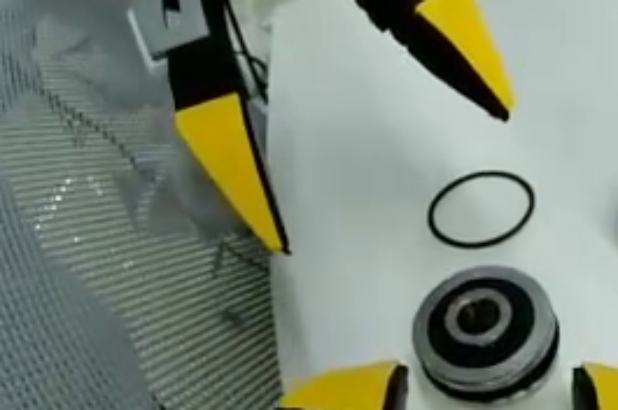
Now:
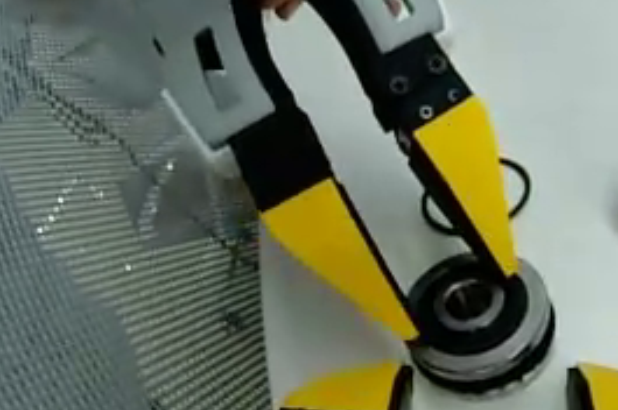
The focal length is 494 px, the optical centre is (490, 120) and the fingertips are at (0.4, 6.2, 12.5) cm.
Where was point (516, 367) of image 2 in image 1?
[523, 379]
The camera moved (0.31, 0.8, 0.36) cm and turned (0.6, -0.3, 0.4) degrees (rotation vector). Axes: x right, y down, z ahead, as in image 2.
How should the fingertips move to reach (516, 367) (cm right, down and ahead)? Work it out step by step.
Match in image 1: (523, 379)
Lens distortion: too large to triangulate
Depth ≈ 11.6 cm
Right of the camera ≈ 0.7 cm
Down from the camera ≈ 6.4 cm
From the fingertips = (right, down, depth) - fingertips = (0.7, 6.4, 11.6) - (0.4, 6.2, 12.5) = (0.3, 0.2, -0.9) cm
Is that point where the fingertips would close? yes
